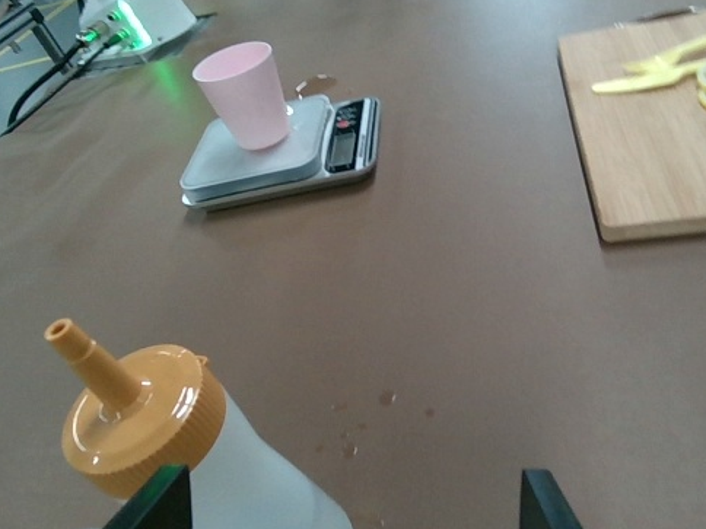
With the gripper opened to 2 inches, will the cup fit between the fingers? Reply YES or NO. NO
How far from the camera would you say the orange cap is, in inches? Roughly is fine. about 7 inches
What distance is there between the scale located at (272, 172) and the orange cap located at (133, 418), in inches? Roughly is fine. about 15 inches
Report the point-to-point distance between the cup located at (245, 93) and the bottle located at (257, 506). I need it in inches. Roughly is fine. about 16 inches
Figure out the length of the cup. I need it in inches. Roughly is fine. about 4 inches
